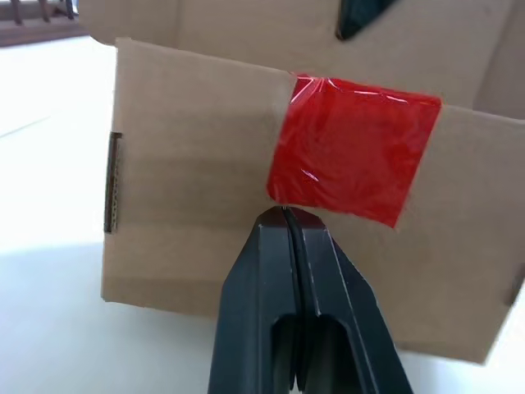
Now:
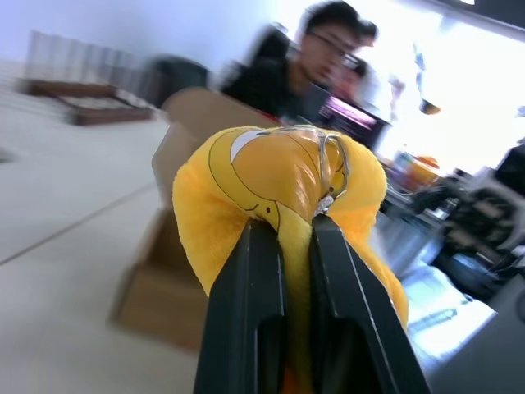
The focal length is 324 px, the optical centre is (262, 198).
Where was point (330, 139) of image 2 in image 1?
moved
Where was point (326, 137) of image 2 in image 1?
moved
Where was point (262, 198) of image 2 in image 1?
moved
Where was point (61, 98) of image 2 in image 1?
out of view
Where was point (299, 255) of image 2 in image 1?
moved
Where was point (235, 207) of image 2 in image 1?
moved
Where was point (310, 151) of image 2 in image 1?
moved
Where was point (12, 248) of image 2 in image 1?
out of view
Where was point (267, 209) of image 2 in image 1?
moved
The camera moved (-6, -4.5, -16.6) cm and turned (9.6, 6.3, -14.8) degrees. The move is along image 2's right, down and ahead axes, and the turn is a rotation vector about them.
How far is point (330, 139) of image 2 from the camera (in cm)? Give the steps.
Same point in image 1: it moved, so can't triangulate
Estimated depth ≈ 10.3 cm
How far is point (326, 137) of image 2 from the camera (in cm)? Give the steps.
Same point in image 1: it moved, so can't triangulate
Estimated depth ≈ 10.3 cm
